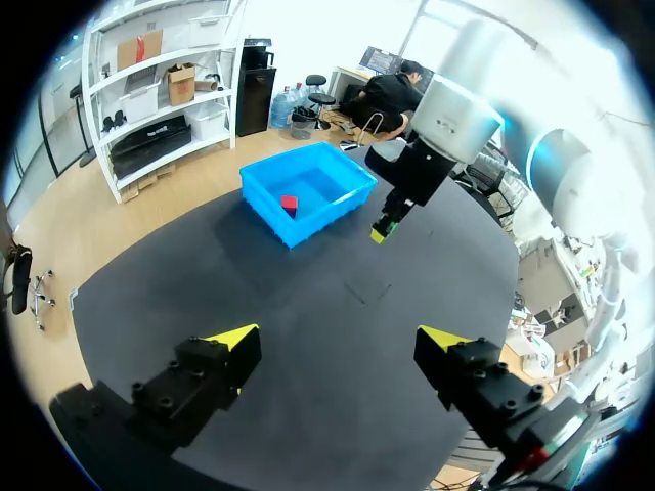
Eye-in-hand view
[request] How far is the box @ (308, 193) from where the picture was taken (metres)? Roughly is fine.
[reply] Roughly 0.44 metres.
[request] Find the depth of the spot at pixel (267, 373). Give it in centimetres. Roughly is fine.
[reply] Roughly 24 centimetres.
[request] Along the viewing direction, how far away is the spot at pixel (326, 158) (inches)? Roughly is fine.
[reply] Roughly 19 inches.
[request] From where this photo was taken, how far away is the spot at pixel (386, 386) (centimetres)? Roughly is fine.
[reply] Roughly 27 centimetres.
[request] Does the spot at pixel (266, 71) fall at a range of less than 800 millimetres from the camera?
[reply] No.
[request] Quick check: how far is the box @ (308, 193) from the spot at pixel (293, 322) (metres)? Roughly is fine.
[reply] Roughly 0.27 metres.
